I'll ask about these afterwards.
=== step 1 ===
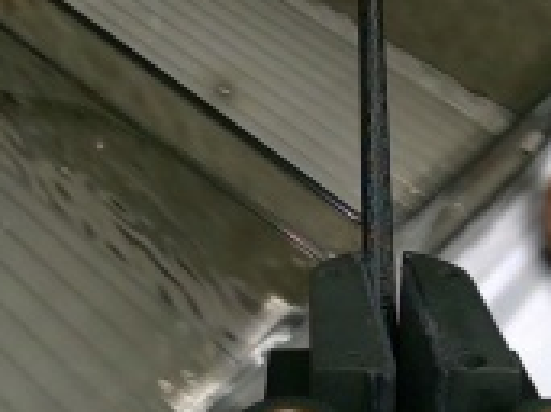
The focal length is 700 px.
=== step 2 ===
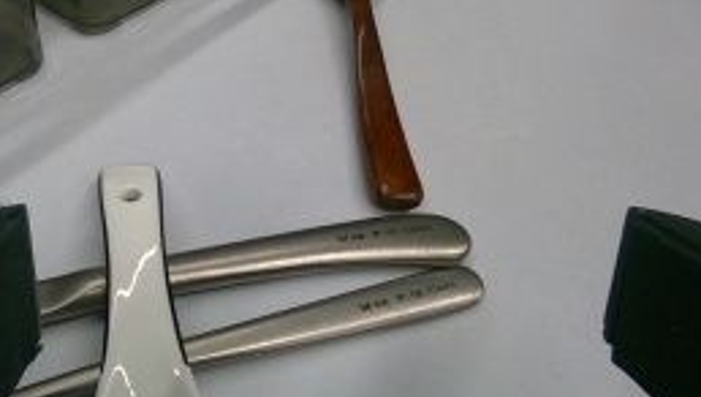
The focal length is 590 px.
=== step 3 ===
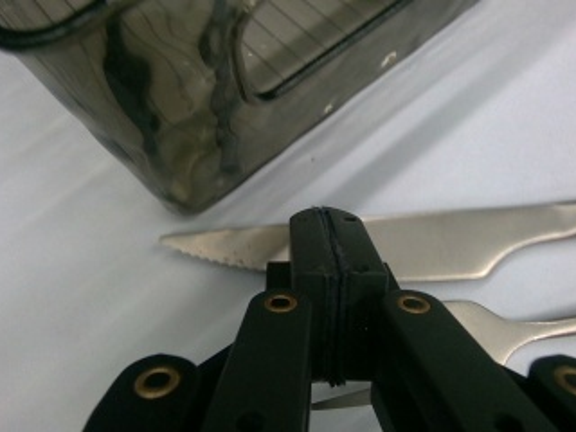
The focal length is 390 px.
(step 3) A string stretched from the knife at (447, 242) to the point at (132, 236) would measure 101 millimetres.
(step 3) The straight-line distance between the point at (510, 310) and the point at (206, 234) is 96 millimetres.
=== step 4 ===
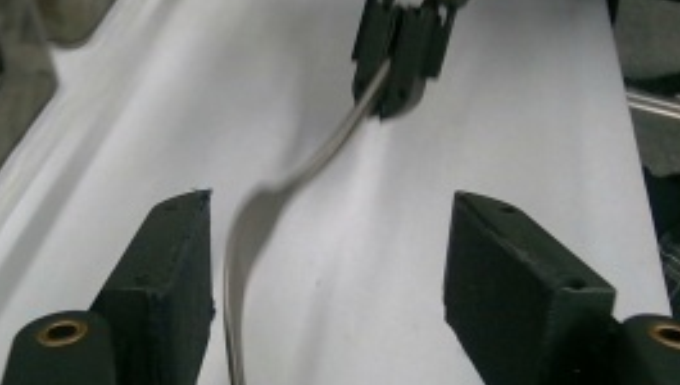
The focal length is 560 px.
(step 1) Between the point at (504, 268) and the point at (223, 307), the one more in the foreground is the point at (223, 307).
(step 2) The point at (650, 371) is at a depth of 86 millimetres.
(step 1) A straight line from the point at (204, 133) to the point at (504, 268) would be 136 millimetres long.
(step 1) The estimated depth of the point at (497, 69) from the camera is 311 millimetres.
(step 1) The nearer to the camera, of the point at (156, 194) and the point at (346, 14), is the point at (156, 194).
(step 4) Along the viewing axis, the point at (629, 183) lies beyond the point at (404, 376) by 72 millimetres.
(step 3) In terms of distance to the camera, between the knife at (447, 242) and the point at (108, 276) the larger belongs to the point at (108, 276).
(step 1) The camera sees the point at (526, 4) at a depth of 284 millimetres.
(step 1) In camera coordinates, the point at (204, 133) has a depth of 203 millimetres.
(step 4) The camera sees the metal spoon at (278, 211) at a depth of 218 millimetres.
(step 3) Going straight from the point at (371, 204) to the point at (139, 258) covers 80 millimetres.
